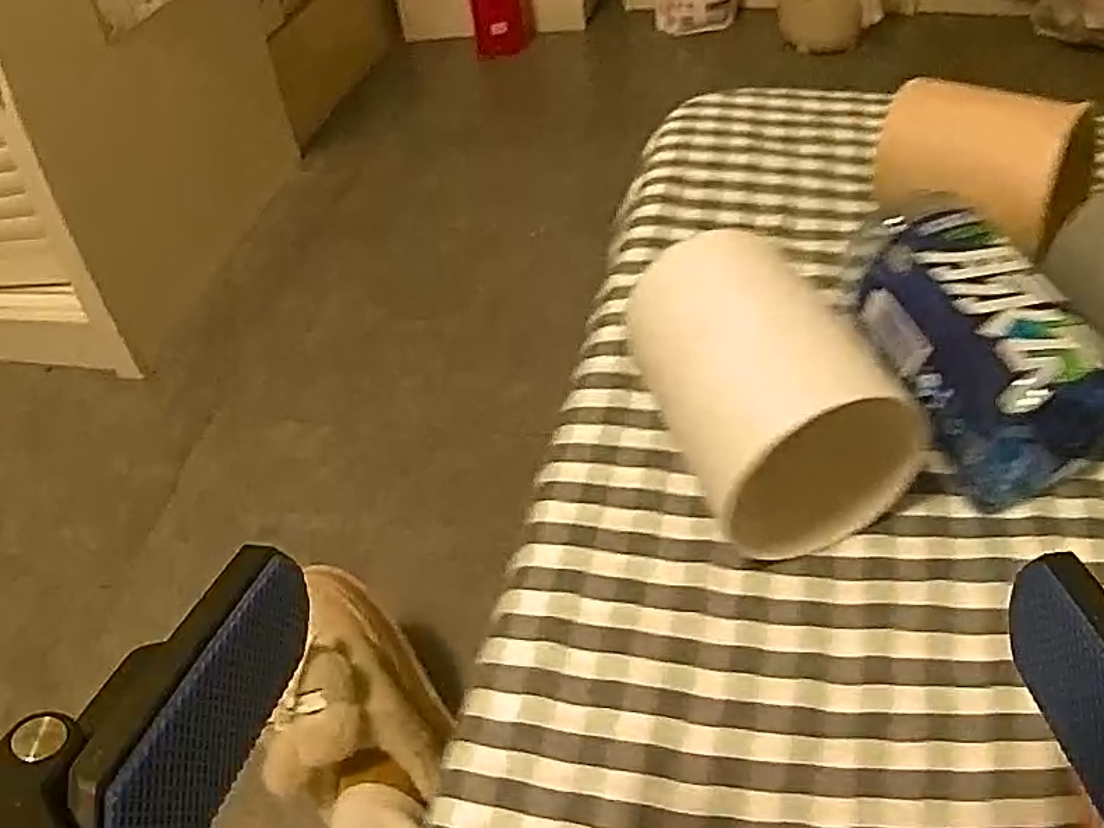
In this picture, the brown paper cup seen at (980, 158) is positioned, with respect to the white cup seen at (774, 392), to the right.
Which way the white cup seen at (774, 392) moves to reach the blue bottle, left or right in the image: right.
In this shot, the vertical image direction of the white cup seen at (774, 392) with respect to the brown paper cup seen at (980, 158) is down.
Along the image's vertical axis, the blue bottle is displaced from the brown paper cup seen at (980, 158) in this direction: down.
